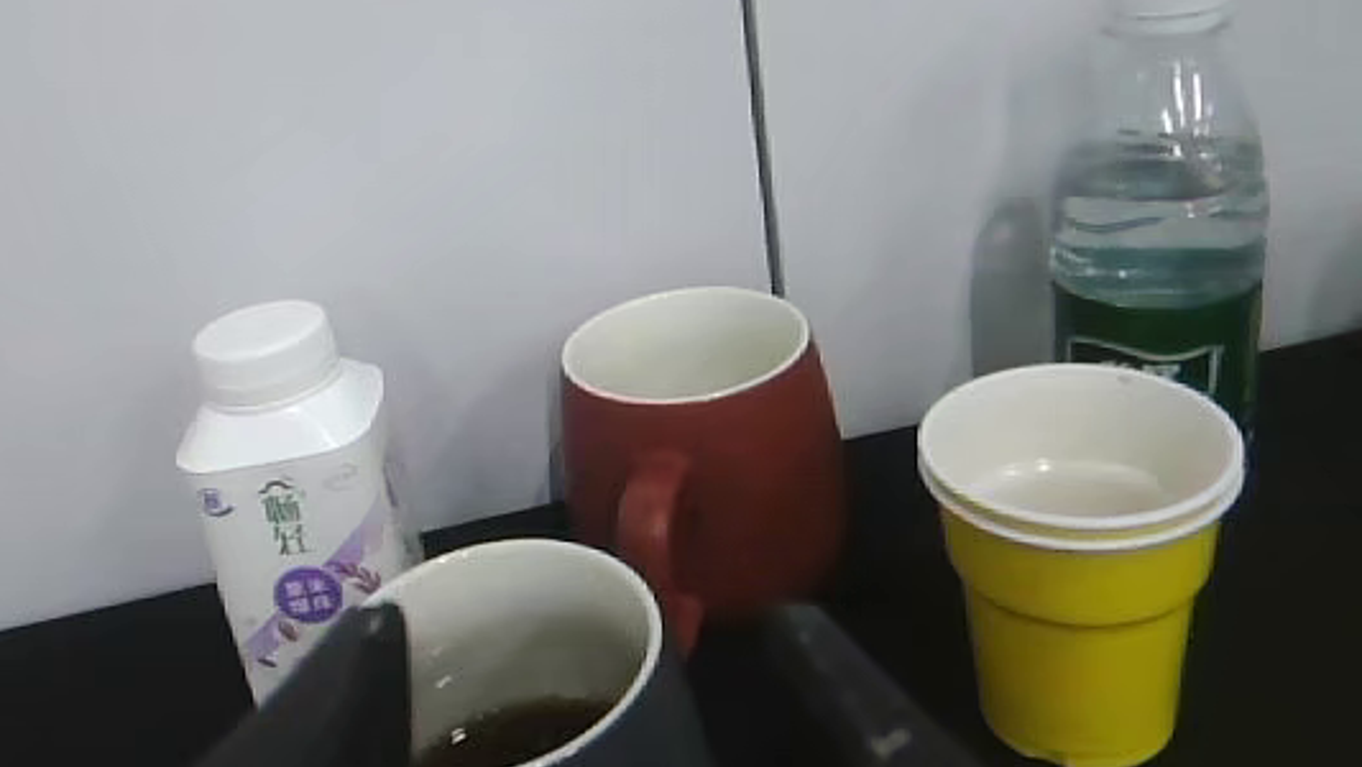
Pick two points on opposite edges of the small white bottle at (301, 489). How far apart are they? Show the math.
True span ≈ 5.5 cm
Endpoints: (200, 522), (390, 461)
Apparent span = √((390 - 200)² + (522 - 461)²) = 200 px
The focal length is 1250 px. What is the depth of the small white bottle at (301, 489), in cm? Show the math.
Distance from the camera = focal length · true span / apparent span = 1250 · 5.5 / 200 = 34.4 cm
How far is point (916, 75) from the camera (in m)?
0.42
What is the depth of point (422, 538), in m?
0.46
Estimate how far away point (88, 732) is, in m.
0.39
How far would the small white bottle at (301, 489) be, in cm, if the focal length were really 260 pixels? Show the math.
Distance from the camera = focal length · true span / apparent span = 260 · 5.5 / 200 = 7.2 cm
